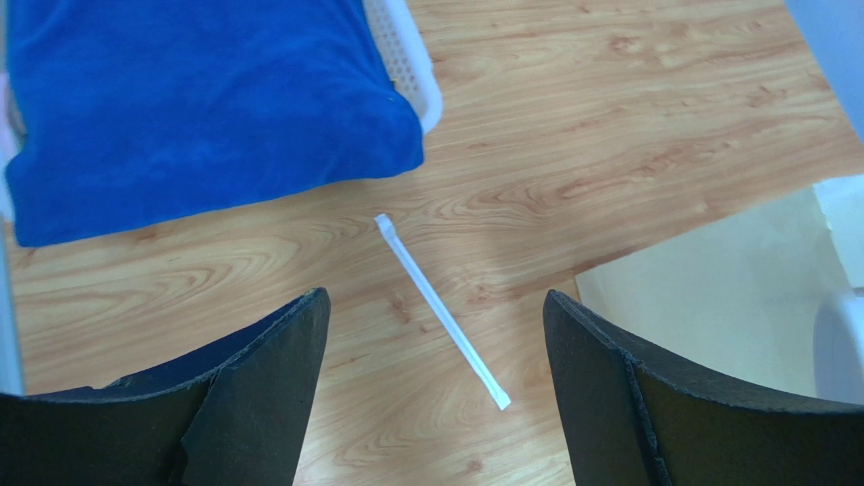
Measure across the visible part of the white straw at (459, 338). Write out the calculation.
Actual size ≈ 24.0 cm
Opposite edges: (378, 216), (505, 406)
Size in the image = √((505 - 378)² + (406 - 216)²) = 229 px
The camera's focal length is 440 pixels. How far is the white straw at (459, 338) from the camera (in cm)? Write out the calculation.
Distance = focal length × actual size / size in the image = 440 × 24.0 / 229 = 46.1 cm
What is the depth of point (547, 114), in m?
0.562
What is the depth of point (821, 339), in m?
0.255
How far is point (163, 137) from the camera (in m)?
0.322
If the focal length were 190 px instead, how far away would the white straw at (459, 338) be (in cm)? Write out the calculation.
Distance = focal length × actual size / size in the image = 190 × 24.0 / 229 = 19.9 cm
